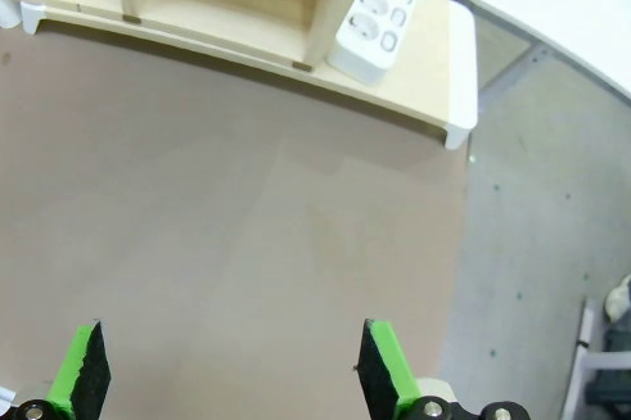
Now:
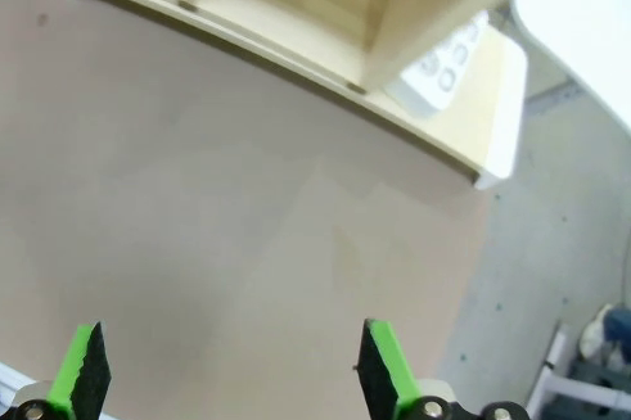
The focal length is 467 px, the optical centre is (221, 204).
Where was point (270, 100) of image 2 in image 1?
[226, 97]
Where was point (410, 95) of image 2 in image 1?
[355, 62]
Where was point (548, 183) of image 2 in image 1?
[544, 164]
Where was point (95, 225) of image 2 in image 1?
[74, 236]
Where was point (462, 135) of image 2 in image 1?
[419, 94]
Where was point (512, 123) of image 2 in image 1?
[469, 77]
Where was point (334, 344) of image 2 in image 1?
[331, 323]
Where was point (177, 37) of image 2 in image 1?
[131, 54]
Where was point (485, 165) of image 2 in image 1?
[448, 119]
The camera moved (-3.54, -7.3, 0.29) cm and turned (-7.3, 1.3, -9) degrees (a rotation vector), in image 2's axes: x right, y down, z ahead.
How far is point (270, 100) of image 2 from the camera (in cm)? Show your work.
Same point in image 1: (226, 97)
Lens distortion: small
Without the rotation = (226, 97) rotated by (7.3, -1.3, 9) degrees = (238, 34)
Parallax in y = 34 - 100 = -66 px
Pixels from centre = 34 - 204 = -170 px
Depth = (focal length * move down - pixels from centre * move ahead) / parallax = (467 * (-7.3) - (-170) * 0.29) / (-66) = (-3409.1 - (-49.3)) / (-66) = -3359.8 / (-66) = 50.9 cm
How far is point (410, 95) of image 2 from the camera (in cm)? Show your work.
Same point in image 1: (355, 62)
Lens distortion: too large to triangulate
Depth by eye ~ 44.4 cm
